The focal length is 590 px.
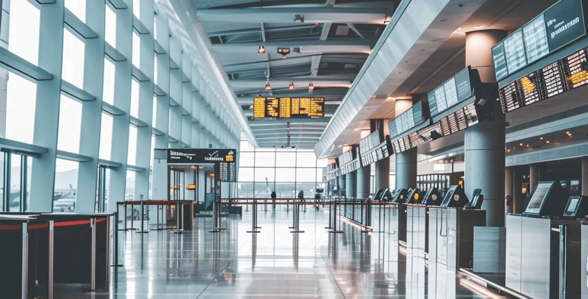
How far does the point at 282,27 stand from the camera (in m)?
19.5

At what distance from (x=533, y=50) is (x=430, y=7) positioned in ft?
6.95

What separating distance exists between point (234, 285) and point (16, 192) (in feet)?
20.6

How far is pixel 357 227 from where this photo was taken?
21047mm

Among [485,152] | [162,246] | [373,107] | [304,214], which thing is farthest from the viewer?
[304,214]

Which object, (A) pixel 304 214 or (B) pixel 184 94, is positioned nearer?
(B) pixel 184 94

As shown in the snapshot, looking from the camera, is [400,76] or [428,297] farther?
[400,76]

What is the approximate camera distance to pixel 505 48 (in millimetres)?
7969

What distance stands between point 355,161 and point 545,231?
81.0 feet

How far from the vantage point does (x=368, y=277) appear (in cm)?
837

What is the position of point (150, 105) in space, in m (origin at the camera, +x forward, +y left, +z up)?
(19.62, 4.74, 1.45)

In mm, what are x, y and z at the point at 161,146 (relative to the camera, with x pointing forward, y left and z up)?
(22641, 5057, 118)

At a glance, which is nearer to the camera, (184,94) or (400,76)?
(400,76)

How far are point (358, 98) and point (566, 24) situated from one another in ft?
41.7

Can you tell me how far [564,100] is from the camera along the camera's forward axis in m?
14.7

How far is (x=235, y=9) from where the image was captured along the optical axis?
51.4ft

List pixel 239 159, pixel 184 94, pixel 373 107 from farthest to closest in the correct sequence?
pixel 239 159
pixel 184 94
pixel 373 107

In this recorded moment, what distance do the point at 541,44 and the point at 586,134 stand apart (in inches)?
457

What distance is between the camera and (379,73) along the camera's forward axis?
14391mm

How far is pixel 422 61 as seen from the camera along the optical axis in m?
11.9

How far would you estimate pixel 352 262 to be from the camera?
33.6 ft

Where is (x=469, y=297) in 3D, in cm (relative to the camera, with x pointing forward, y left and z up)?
(687, -203, -172)

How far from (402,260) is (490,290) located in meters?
3.43
